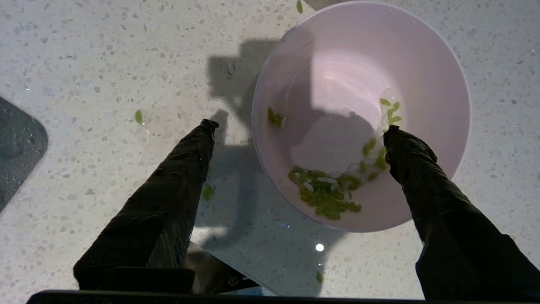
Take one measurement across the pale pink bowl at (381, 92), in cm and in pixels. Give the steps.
True size ≈ 12.6 cm
Edge pixels: (281, 192), (439, 35)
Size in pixels = √((439 - 281)² + (192 - 35)²) = 223 px
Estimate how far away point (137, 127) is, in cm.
17.7
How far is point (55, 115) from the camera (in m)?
0.17
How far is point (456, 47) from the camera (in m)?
0.21
